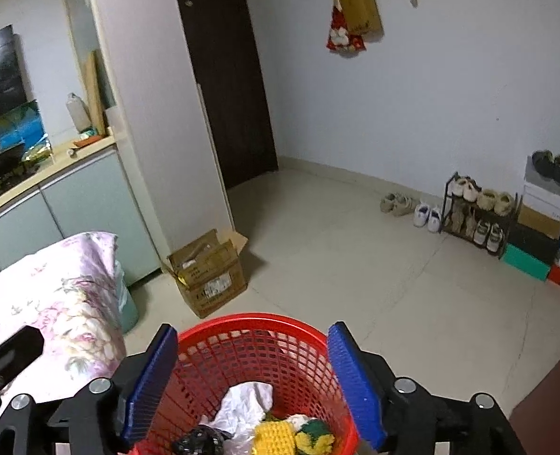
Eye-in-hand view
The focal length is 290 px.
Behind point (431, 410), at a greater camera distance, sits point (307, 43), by 1.67 metres.
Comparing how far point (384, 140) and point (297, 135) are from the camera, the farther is point (297, 135).
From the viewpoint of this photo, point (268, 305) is 1.19 metres away.
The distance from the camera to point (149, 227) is 1.25 metres.
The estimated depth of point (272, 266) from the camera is 1.40 metres.
